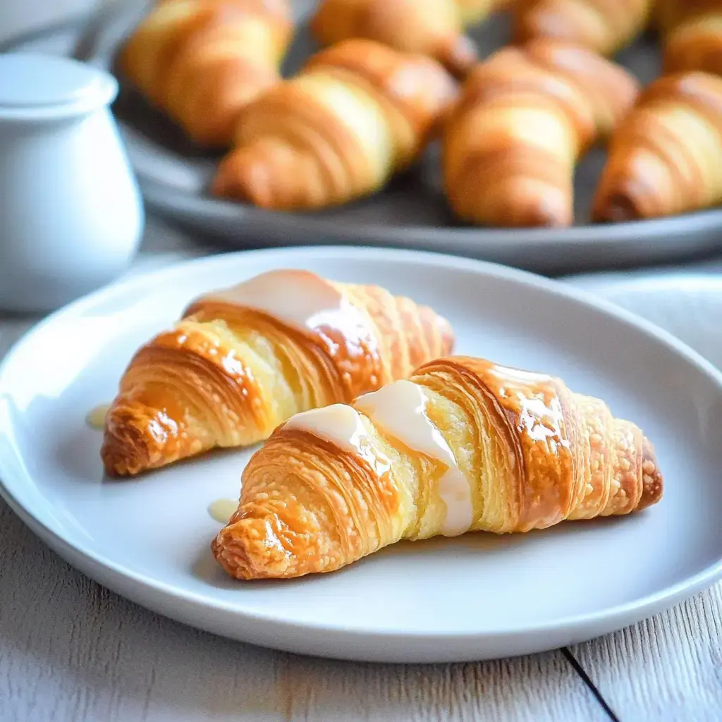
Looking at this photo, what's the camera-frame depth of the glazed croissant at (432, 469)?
0.450 m
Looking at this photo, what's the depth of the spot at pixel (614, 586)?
0.437 m
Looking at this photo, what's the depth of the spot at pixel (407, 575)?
0.439 m
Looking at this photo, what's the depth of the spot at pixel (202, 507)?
0.463 m
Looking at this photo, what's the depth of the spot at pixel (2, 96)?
0.560 m
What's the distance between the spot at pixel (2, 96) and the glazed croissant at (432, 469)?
0.221 m
